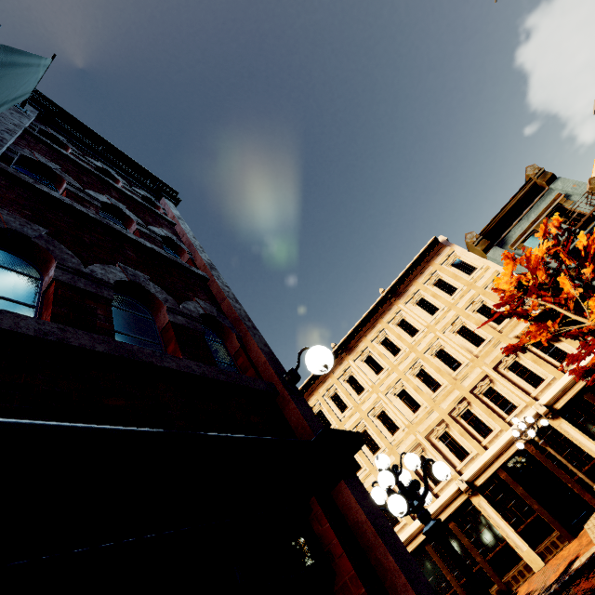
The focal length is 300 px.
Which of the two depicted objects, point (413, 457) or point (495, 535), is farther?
point (495, 535)

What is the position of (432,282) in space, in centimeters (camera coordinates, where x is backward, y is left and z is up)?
(-1897, -862, 98)

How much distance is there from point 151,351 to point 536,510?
17.4 meters

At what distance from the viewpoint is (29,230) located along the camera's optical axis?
8.24 feet

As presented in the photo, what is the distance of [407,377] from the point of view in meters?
17.5

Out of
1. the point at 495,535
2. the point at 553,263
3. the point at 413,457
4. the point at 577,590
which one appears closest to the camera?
the point at 413,457

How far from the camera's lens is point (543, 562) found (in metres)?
11.8

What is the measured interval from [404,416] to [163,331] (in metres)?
17.1

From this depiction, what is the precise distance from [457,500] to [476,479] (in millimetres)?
1341

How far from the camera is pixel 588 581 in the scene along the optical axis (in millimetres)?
8273

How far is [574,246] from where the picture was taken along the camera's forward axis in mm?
14977

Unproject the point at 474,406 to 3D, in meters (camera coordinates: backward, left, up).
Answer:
(-15.23, -9.07, -5.59)

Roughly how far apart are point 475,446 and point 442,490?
8.92 ft

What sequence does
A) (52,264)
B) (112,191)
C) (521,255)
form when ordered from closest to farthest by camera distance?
(52,264)
(112,191)
(521,255)

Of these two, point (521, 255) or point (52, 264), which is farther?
point (521, 255)

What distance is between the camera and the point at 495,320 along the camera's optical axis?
16.2m

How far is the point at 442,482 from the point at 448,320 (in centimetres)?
849

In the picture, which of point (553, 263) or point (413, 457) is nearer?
point (413, 457)

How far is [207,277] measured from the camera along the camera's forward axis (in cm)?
486

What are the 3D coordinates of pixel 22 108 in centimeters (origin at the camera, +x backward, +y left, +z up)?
(-516, 477, 328)

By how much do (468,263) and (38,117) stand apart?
19894 millimetres

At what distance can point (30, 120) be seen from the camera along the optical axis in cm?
492

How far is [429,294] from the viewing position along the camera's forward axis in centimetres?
1866
